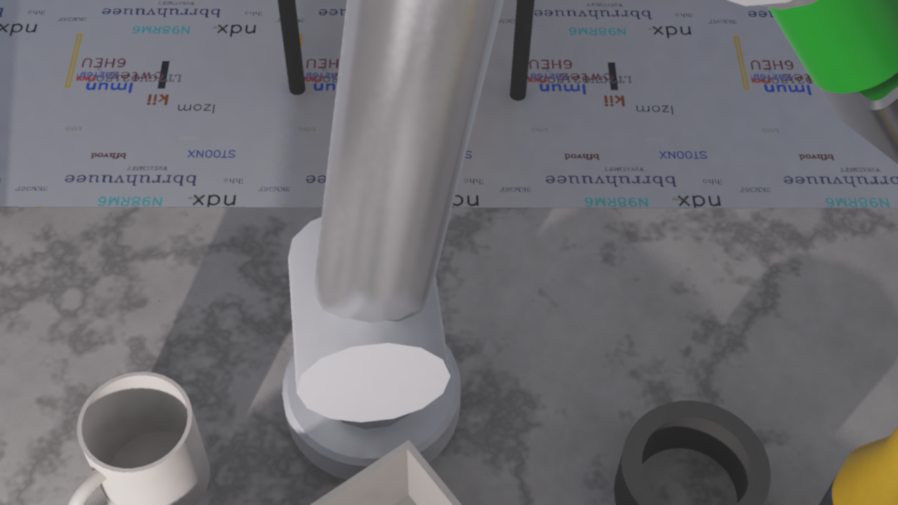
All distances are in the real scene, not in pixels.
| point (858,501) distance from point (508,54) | 1541 mm |
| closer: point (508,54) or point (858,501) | point (858,501) |
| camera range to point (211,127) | 2097 mm |
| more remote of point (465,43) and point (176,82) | point (176,82) |
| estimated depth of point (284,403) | 919 mm |
